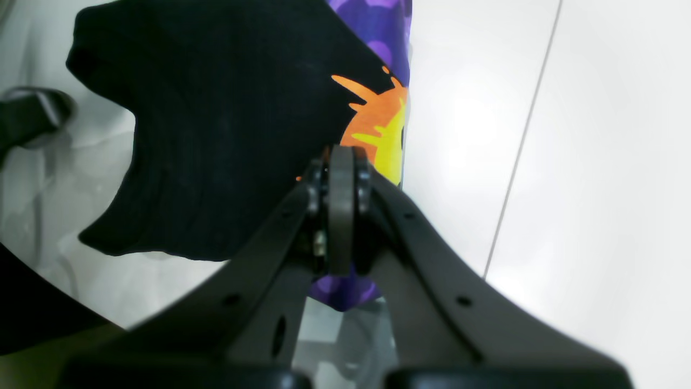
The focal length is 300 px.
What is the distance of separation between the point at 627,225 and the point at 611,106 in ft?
0.21

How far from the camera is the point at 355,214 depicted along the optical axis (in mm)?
95

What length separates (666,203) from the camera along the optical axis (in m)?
0.15

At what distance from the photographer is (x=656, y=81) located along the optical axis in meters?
0.15

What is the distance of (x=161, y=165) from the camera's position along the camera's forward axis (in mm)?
233

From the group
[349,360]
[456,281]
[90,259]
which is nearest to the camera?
[456,281]

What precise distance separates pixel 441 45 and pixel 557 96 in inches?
2.85

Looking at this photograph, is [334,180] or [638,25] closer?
[334,180]

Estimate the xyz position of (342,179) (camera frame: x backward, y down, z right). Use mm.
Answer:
(-97, -5, -1)

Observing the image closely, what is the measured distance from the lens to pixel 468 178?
17.8 centimetres

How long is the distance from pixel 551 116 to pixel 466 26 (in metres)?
0.07

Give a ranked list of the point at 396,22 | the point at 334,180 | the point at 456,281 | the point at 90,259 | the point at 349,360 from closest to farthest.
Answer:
the point at 456,281
the point at 334,180
the point at 396,22
the point at 349,360
the point at 90,259

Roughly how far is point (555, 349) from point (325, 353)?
7.44 inches

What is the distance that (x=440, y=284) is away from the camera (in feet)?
0.20

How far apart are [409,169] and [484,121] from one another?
0.170 ft

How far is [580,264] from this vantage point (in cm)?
16.0

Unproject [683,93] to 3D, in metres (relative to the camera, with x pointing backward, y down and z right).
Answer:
(-0.145, -0.051, 0.169)

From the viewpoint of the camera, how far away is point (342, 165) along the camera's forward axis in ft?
0.33

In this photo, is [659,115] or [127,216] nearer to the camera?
[659,115]

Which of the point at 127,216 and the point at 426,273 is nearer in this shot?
the point at 426,273

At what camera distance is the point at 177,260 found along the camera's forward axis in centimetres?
24.0

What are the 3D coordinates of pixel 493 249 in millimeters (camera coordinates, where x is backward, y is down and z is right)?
(-174, 32, 87)

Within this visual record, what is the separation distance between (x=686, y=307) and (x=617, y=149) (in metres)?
0.09
